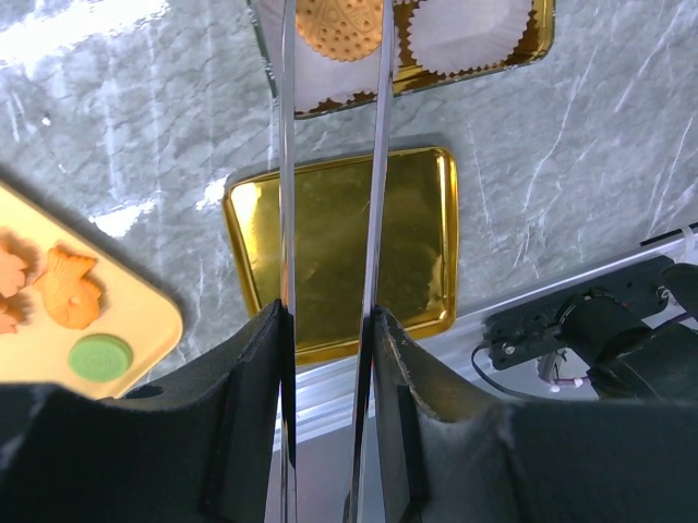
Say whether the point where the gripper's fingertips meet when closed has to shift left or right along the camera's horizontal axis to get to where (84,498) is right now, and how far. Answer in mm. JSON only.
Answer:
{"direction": "left", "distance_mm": 19}

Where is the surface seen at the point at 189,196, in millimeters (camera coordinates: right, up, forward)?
(-114, 49, 306)

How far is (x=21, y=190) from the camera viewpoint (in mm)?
281

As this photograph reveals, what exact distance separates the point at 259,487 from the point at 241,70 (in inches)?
9.98

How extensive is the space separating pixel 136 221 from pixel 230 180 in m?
0.07

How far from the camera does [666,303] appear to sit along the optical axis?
44.7 cm

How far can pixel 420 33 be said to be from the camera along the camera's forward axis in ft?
0.85

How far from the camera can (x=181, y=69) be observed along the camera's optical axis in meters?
0.27

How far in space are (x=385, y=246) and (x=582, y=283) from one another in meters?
0.21

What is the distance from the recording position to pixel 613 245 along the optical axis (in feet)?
1.34

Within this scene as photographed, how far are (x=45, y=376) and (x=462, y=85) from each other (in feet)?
1.32

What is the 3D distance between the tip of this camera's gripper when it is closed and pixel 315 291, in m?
0.21

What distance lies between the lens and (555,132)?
1.115ft

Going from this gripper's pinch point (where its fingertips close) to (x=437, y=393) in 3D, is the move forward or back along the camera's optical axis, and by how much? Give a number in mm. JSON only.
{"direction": "back", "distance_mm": 73}

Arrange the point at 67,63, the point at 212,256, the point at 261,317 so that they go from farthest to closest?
the point at 212,256, the point at 67,63, the point at 261,317

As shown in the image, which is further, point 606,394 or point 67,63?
point 606,394

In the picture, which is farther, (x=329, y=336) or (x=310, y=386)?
(x=310, y=386)

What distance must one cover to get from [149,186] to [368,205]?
6.26 inches

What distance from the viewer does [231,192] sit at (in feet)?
1.01

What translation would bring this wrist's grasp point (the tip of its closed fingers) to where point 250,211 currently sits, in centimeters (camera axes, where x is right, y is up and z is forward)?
(-6.6, 5.7, 16.8)

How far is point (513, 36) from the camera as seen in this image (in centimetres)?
26.5

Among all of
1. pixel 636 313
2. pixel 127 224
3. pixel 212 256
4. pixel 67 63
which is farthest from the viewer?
pixel 636 313

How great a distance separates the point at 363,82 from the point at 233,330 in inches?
8.95

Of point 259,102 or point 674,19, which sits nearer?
point 259,102

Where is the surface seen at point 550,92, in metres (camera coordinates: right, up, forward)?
(0.155, 0.132, 0.323)

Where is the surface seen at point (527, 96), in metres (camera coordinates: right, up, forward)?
(0.136, 0.127, 0.321)

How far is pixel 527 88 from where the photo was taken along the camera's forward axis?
1.045 feet
